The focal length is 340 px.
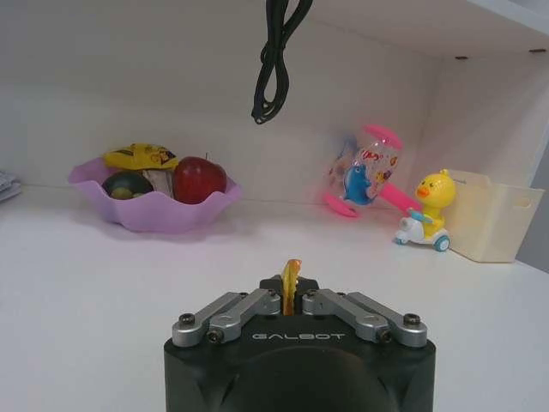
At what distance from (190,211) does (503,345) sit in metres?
0.340

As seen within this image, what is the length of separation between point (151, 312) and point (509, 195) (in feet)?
1.639

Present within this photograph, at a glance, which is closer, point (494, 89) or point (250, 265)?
point (250, 265)

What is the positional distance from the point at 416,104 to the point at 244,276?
1.871 ft

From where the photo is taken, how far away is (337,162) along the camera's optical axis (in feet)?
2.120

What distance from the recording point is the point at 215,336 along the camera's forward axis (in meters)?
0.120

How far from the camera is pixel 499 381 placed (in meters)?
0.256

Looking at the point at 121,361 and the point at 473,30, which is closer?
the point at 121,361

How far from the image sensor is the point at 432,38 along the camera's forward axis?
1.828ft

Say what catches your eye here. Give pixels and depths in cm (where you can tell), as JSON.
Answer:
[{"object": "pink toy hammer", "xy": [364, 172], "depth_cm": 59.7}, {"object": "duck toy", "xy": [426, 210], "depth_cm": 52.7}, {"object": "cream box", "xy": [493, 215], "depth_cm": 48.7}, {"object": "thin yellow triangle", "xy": [292, 273]}]

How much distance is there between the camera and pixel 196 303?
28.1 centimetres

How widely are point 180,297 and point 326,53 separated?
0.500 meters

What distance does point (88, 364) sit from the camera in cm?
20.1

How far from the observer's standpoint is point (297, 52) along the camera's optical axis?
1.889 ft

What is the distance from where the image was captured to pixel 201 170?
455mm

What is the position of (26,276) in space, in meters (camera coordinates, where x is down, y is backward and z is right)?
(0.057, -0.275, -0.203)

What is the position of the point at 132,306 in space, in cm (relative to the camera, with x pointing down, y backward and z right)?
(7.7, -26.1, -10.8)

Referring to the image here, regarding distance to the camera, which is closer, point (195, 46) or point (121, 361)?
point (121, 361)
